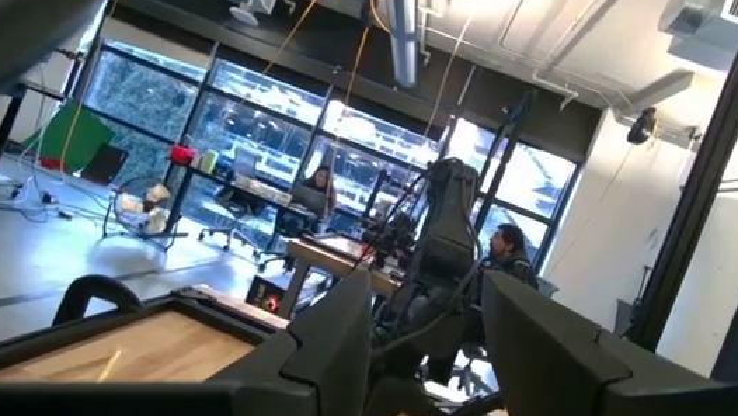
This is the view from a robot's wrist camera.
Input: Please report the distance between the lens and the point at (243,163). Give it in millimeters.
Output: 5059 millimeters
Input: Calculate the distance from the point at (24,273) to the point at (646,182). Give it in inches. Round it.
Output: 200 inches
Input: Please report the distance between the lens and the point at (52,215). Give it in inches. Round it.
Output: 169 inches
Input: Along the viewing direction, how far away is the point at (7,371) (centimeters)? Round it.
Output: 47 centimeters
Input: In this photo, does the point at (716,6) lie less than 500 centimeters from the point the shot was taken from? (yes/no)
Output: yes
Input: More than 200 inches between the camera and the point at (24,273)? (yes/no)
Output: no
